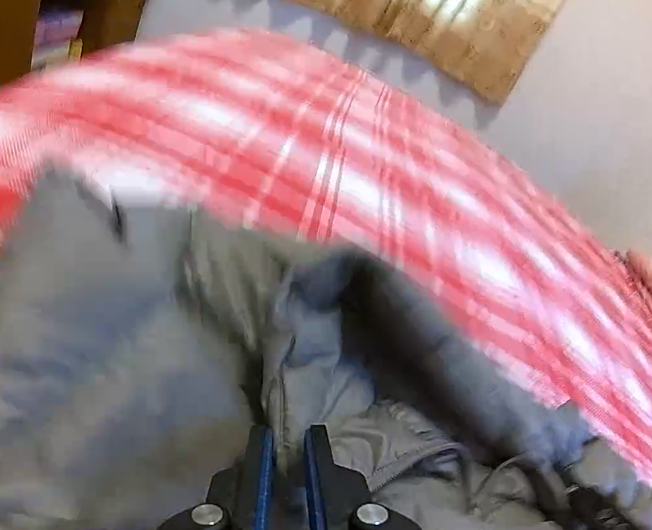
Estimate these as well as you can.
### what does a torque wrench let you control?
how tight a bolt gets

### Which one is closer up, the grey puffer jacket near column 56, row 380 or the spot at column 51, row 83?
grey puffer jacket near column 56, row 380

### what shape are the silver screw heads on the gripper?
They're round.

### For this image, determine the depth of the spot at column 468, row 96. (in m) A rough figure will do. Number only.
1.83

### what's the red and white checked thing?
It looks like a plaid cloth or bedcover spread over a surface.

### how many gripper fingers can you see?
two

